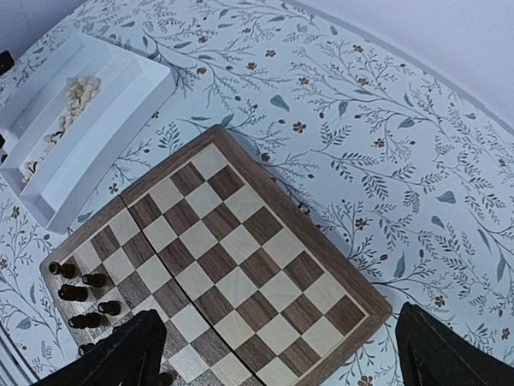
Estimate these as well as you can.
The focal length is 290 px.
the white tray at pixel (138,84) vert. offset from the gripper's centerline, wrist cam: up: 4.9 centimeters
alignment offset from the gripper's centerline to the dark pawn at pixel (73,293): left: 20.1 centimeters; down: 11.3 centimeters
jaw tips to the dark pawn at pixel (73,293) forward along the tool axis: 9.5 centimeters
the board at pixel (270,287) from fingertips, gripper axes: left: 0.5 centimeters; down: 12.0 centimeters; forward: 13.5 centimeters
